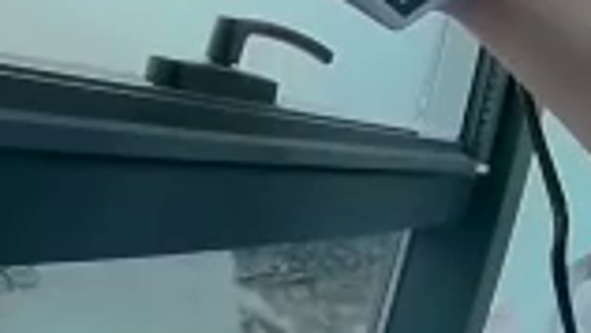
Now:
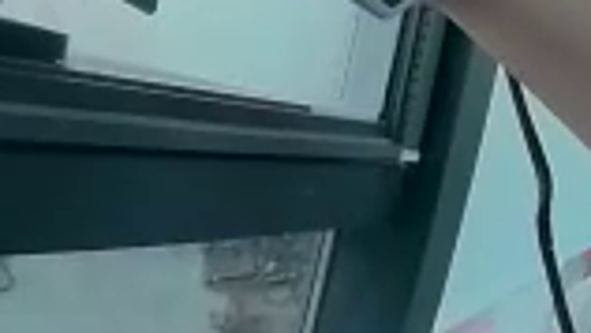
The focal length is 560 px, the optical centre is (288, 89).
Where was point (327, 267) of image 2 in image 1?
[400, 274]
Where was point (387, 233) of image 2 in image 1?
[456, 244]
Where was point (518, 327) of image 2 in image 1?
[527, 325]
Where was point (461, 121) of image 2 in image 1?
[521, 139]
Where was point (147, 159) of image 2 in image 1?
[328, 172]
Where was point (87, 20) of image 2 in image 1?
[281, 66]
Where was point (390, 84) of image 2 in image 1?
[469, 106]
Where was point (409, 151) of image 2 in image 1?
[481, 165]
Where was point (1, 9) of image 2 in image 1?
[236, 60]
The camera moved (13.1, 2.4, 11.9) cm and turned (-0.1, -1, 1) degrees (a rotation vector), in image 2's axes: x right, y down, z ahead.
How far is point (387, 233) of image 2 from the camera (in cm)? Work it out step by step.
Match in image 1: (456, 244)
Lens distortion: too large to triangulate
Depth by eye ≈ 58.5 cm
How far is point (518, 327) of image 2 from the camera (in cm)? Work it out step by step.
Match in image 1: (527, 325)
Lens distortion: too large to triangulate
Depth by eye ≈ 121.0 cm
